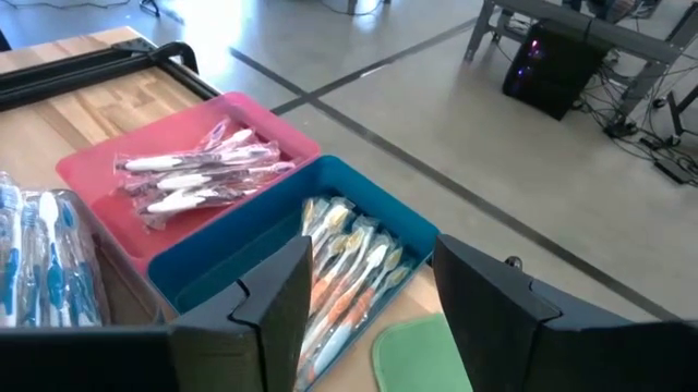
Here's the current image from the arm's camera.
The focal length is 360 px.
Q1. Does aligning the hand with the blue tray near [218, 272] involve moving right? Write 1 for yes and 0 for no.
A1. 0

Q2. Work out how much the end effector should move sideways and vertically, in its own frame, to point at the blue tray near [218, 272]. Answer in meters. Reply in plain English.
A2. In the tool frame, pointing the fingers straight at the blue tray near [218, 272] calls for a shift of 0.156 meters to the left and 0.167 meters down.

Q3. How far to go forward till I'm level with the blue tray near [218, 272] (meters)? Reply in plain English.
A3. Depth-wise, along the approach, the blue tray near [218, 272] lies in front of the fingers by 0.245 meters.

